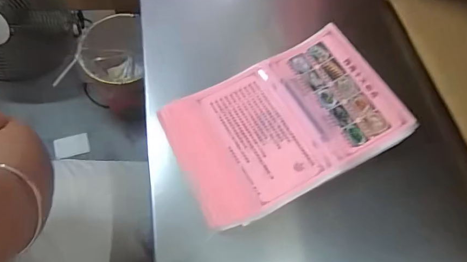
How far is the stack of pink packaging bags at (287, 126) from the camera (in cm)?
31.9
